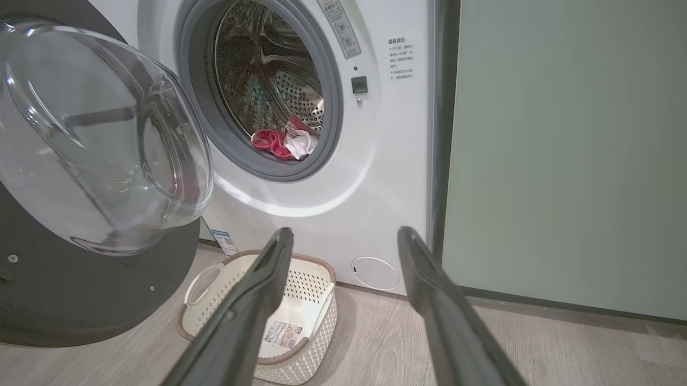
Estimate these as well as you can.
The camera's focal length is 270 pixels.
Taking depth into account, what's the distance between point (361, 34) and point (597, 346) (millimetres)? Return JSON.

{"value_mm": 711}

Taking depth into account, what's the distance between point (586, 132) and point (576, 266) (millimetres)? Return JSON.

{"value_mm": 241}

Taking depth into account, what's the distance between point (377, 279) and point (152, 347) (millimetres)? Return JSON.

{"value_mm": 606}

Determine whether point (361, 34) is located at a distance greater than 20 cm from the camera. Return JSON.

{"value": true}

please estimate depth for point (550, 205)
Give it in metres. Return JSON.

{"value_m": 0.392}

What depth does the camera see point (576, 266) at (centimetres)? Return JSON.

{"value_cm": 43.6}

